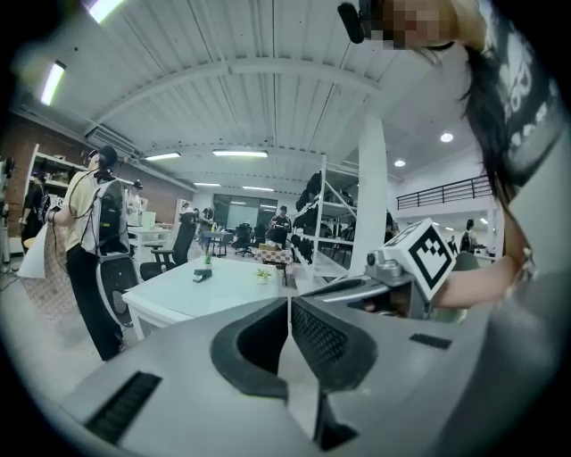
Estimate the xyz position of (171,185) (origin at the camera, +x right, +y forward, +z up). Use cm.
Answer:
(-430.0, 398.0, 159.3)

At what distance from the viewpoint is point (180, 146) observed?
2.67 m

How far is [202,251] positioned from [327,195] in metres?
4.21

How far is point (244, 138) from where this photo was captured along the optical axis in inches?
99.72

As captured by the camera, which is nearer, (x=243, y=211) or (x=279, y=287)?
(x=279, y=287)

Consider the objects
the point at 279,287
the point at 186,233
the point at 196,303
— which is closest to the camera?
the point at 196,303

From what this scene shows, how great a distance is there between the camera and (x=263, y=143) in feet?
8.79

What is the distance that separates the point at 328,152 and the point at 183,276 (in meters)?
3.26

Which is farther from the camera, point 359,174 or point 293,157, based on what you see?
point 293,157

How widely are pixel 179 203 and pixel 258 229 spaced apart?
3168mm

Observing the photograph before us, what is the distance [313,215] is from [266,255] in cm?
130.6

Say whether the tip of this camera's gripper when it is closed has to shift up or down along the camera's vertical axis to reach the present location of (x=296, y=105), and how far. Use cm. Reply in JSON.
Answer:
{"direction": "up", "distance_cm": 187.3}

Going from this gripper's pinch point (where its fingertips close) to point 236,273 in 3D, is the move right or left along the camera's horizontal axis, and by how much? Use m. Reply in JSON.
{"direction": "left", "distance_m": 0.330}

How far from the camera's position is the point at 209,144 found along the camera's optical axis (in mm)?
2691

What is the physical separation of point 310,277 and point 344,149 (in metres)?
2.63

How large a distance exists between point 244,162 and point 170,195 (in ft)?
10.43

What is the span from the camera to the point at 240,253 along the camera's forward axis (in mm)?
4668

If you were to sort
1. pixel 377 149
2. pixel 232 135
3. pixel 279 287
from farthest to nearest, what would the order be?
pixel 232 135, pixel 377 149, pixel 279 287

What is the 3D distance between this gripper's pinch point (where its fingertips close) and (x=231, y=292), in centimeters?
58.3

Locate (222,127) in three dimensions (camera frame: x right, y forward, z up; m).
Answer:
(-1.272, 2.135, 1.990)

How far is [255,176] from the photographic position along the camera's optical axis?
4.43m

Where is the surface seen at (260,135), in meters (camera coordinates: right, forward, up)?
(-0.533, 2.398, 1.893)

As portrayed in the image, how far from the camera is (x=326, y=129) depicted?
6.656 ft

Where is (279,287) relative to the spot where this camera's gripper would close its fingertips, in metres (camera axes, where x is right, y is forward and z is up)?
(-0.050, 0.615, -0.289)

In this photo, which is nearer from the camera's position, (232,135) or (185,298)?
(185,298)

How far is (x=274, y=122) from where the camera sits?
2.02m

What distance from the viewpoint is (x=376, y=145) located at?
1257 millimetres
